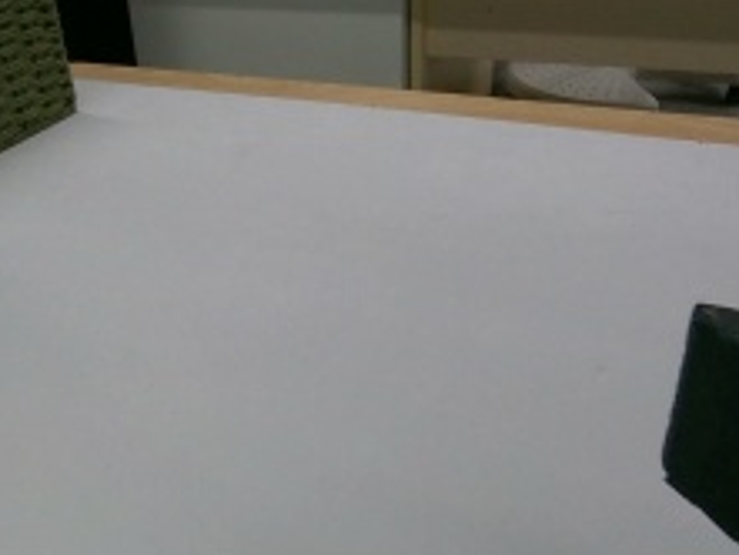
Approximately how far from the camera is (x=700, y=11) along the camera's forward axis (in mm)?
1399

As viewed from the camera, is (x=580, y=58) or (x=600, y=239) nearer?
(x=600, y=239)

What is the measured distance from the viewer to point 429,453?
0.798 feet

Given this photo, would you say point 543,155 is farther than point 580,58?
No

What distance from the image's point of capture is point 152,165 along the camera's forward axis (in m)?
0.45

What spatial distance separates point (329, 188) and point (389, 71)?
1.32 metres

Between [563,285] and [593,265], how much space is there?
22 millimetres

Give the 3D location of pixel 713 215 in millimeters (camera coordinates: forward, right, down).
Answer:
(371, 158, -29)

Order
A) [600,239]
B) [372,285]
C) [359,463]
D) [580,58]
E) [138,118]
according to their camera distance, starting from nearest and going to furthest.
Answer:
[359,463] → [372,285] → [600,239] → [138,118] → [580,58]

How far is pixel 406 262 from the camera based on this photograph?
342mm

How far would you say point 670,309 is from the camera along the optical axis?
309 millimetres

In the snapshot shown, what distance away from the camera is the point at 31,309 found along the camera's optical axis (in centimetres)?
31.5

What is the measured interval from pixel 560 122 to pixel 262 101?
205mm

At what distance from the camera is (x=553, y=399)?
0.869ft

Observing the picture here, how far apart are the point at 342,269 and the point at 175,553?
0.16 m

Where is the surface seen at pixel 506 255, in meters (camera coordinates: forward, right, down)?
(0.346, 0.060, -0.010)

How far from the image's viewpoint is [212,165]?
0.44 metres

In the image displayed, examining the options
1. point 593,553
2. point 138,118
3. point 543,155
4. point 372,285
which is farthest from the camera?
point 138,118

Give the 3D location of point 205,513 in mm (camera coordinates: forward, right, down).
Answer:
(221, -51, 74)

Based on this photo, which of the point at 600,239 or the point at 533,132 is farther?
the point at 533,132

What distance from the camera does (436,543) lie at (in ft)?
0.70

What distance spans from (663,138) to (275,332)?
27.4cm

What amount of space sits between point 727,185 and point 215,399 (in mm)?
282
